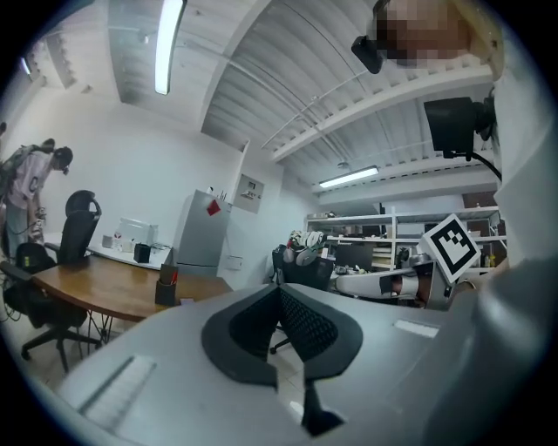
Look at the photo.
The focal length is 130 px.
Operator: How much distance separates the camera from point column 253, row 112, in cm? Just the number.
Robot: 168.9
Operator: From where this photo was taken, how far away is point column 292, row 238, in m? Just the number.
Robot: 1.088
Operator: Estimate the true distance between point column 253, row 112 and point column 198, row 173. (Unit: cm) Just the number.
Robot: 128.5
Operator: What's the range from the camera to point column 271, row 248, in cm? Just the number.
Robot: 247.1
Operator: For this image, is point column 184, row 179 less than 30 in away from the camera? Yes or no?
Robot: No.
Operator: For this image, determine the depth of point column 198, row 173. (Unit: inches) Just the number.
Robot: 71.2
